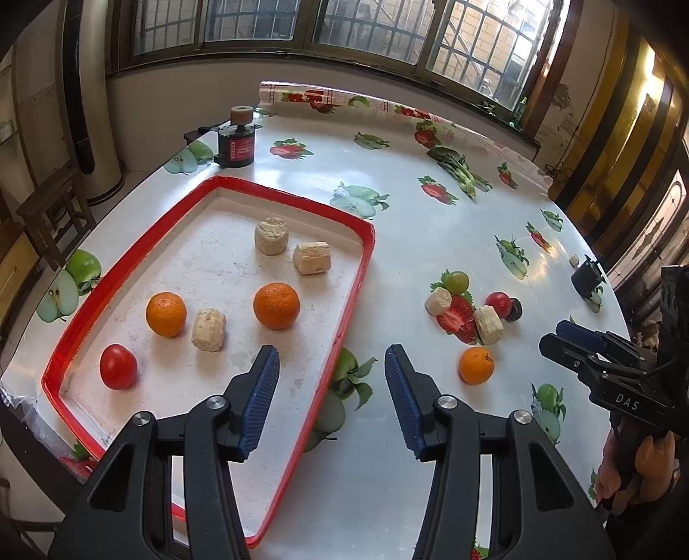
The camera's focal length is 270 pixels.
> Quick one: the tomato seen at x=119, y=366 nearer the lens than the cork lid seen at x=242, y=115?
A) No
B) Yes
B
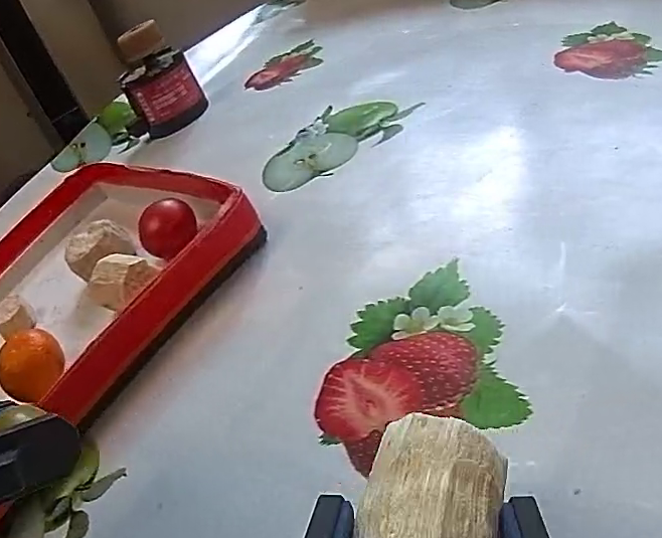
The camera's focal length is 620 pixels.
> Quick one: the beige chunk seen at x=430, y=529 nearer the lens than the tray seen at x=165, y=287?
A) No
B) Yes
B
